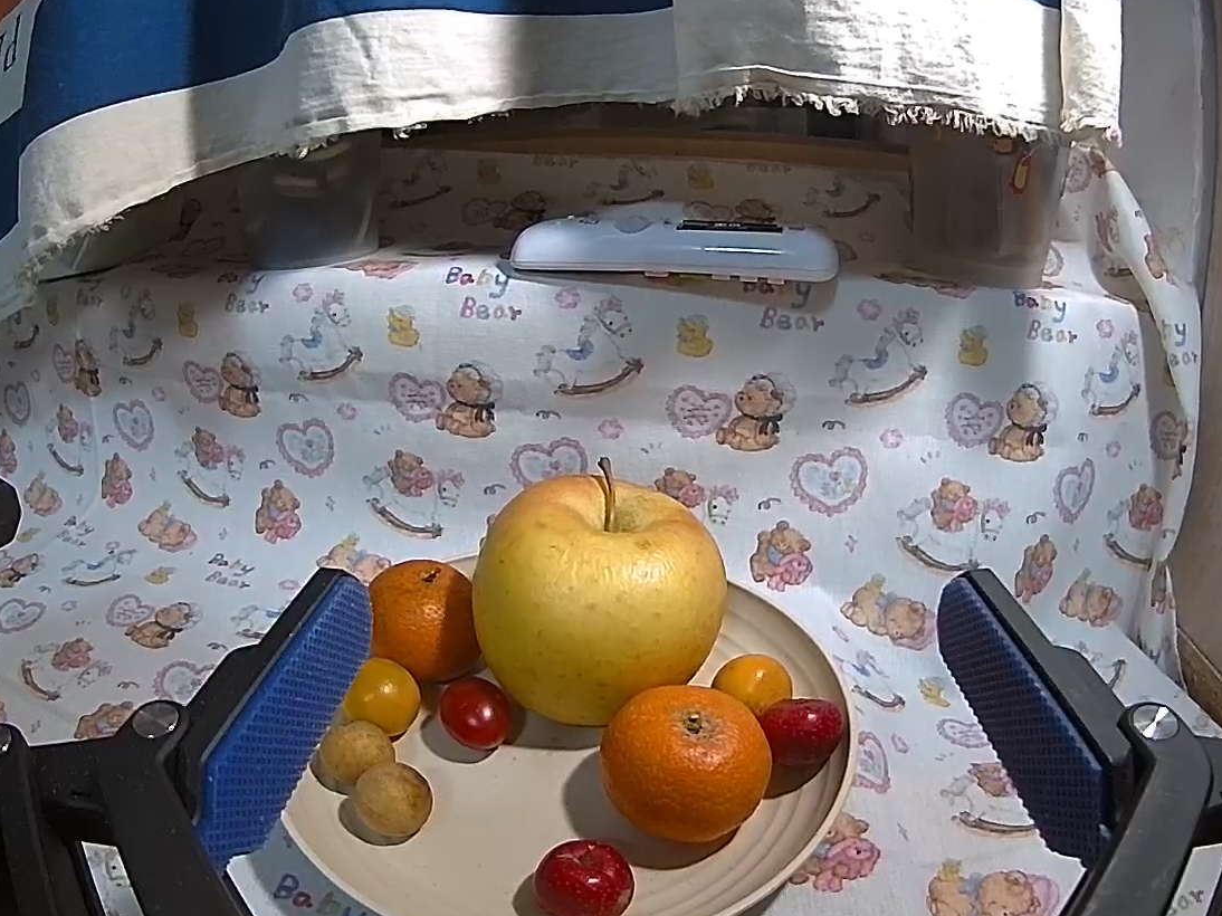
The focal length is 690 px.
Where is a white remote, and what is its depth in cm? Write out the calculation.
Position in the image: (652, 238)
Opposite edges: (519, 233), (834, 245)
Size in the image = √((834 − 519)² + (245 − 233)²) = 315 px
Actual size ≈ 13.6 cm
Distance = focal length × actual size / size in the image = 690 × 13.6 / 315 = 29.8 cm
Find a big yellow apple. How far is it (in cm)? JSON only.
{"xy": [597, 601], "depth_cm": 19.8}
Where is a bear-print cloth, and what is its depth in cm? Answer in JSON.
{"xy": [199, 430], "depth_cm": 32.6}
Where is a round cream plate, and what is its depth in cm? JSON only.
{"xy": [454, 884], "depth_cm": 14.9}
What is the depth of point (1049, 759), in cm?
6.4
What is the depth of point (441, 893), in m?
0.144
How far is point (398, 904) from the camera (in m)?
0.127
